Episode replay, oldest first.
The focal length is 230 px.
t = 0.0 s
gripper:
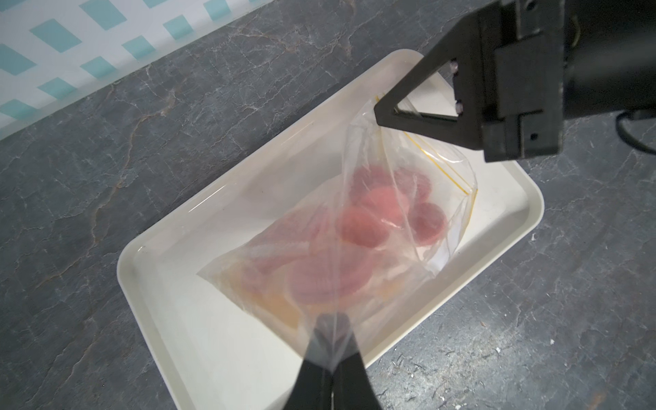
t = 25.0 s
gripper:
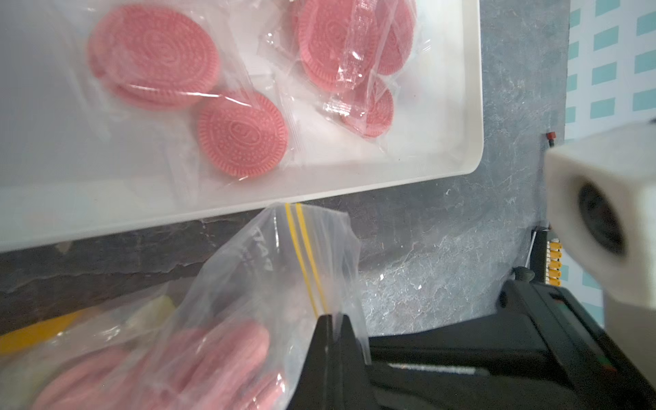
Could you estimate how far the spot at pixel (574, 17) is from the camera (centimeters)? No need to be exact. 45
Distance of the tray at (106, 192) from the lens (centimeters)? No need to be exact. 10
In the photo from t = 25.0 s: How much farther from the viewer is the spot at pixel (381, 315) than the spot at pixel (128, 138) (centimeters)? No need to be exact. 9
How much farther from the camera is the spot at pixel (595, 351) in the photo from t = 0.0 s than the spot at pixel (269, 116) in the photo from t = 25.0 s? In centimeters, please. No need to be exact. 9
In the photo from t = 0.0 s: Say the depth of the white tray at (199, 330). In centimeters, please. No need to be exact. 24
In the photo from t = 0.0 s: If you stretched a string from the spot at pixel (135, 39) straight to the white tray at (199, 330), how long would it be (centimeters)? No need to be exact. 36
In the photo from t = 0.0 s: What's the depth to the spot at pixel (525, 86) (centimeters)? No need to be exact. 10
